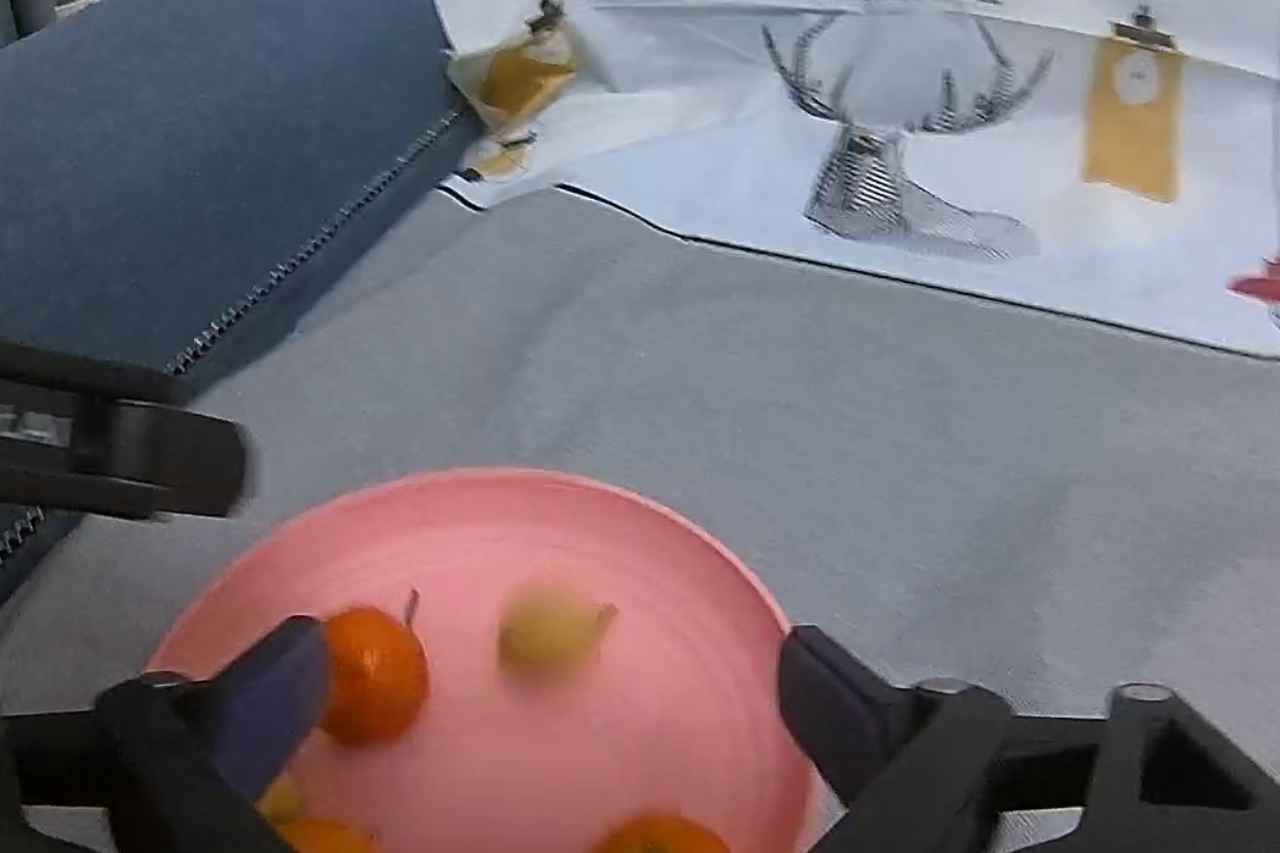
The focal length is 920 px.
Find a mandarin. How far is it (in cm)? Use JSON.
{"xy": [378, 673], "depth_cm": 24.9}
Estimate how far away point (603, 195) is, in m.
0.485
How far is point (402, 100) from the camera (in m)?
0.493
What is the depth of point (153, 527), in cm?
31.4
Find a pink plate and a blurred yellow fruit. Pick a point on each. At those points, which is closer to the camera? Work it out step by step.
Pink plate: at (515, 527), depth ≈ 30.6 cm
Blurred yellow fruit: at (552, 632), depth ≈ 27.7 cm
Comparison: 27.7 < 30.6
Answer: blurred yellow fruit
